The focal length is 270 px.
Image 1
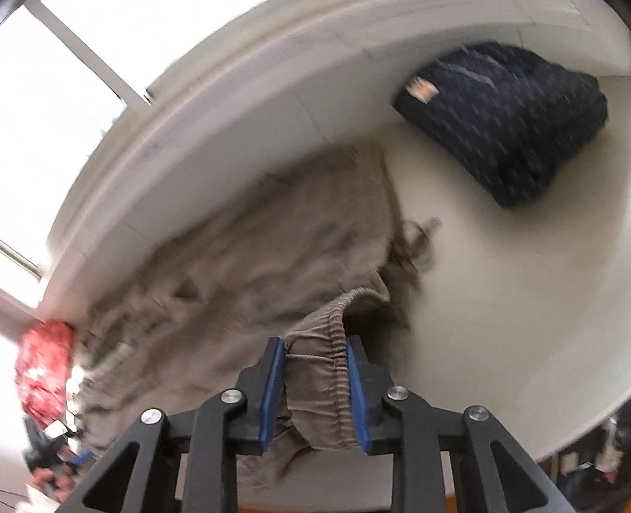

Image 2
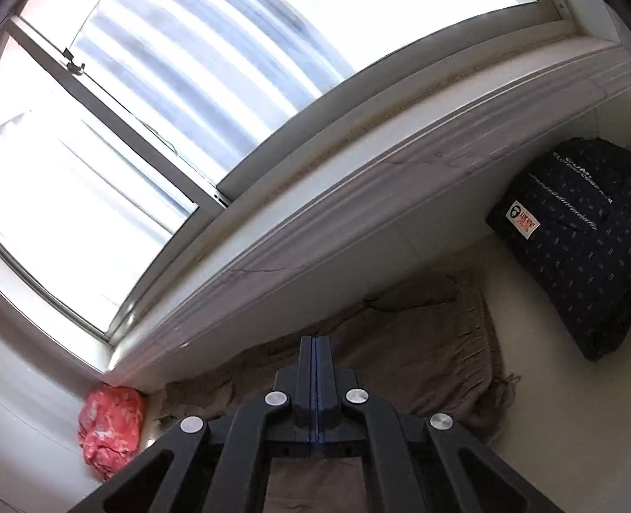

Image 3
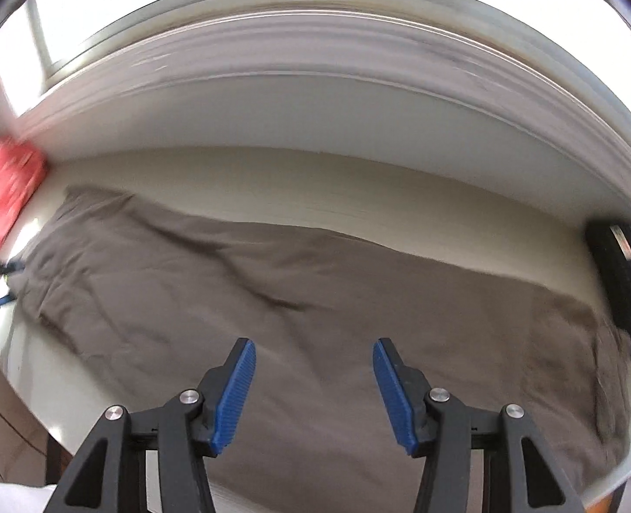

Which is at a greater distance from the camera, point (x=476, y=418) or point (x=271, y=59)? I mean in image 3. point (x=271, y=59)
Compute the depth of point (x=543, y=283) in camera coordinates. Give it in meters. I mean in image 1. roughly 0.149 m
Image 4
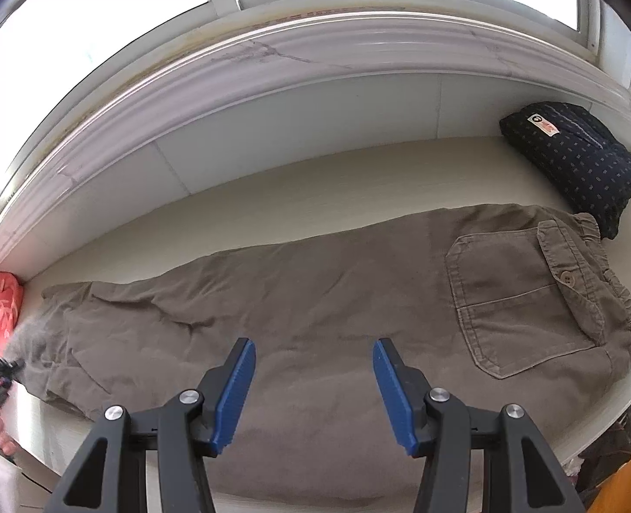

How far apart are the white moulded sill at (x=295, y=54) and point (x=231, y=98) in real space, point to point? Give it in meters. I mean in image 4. roughly 0.104 m
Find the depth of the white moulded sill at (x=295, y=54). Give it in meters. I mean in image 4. roughly 0.262 m
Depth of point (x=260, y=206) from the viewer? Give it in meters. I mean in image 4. roughly 0.355 m
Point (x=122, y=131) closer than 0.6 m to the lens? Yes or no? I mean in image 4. yes
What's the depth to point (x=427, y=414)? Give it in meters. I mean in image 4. roughly 0.068 m
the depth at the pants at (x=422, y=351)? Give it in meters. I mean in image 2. roughly 0.320 m
